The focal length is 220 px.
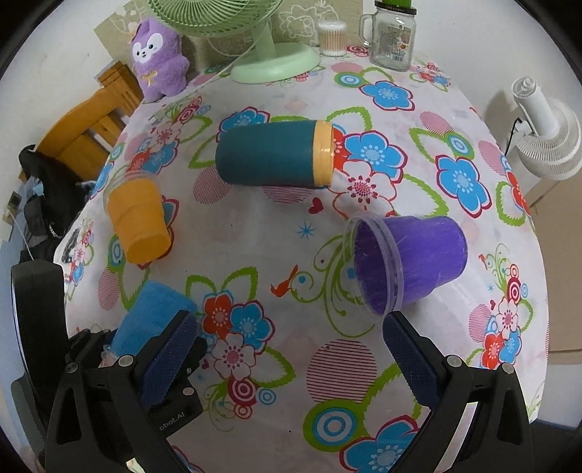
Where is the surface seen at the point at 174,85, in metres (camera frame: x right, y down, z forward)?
(-0.245, -0.348, 0.336)

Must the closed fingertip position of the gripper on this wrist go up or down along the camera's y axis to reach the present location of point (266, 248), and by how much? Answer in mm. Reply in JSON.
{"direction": "up", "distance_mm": 37}

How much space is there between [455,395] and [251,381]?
0.539 feet

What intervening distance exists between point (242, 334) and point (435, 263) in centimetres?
16.0

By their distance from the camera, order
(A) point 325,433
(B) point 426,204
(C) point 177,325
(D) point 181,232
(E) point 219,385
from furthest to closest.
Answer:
1. (D) point 181,232
2. (B) point 426,204
3. (E) point 219,385
4. (A) point 325,433
5. (C) point 177,325

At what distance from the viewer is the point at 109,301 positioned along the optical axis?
0.711 ft

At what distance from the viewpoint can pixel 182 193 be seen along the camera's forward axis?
24.6cm

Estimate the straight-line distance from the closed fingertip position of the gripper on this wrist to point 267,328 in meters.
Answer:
0.063

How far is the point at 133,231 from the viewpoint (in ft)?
0.584

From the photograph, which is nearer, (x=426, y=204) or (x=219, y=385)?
(x=219, y=385)

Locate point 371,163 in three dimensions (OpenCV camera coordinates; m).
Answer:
(0.089, -0.092, 0.217)

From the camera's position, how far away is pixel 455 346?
0.146 m

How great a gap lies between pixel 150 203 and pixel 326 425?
26.7cm

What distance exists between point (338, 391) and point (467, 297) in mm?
145

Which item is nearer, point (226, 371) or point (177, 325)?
point (177, 325)

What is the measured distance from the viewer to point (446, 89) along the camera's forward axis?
0.823ft

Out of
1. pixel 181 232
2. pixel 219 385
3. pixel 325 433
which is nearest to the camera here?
pixel 325 433

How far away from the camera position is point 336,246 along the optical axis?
7.66 inches

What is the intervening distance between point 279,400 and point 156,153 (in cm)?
37.0

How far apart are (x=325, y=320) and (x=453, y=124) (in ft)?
1.050

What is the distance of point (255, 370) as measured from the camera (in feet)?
0.558

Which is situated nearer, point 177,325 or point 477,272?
point 177,325

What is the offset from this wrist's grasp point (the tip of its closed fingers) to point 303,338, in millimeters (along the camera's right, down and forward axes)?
(10, 37, 45)

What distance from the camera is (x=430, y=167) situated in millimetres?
205

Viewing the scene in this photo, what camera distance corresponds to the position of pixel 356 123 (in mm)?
240

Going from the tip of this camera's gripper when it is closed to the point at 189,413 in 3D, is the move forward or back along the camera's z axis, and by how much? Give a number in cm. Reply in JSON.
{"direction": "back", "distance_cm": 3.0}

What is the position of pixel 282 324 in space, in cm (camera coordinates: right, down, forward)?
(-0.5, 6.3, 18.0)
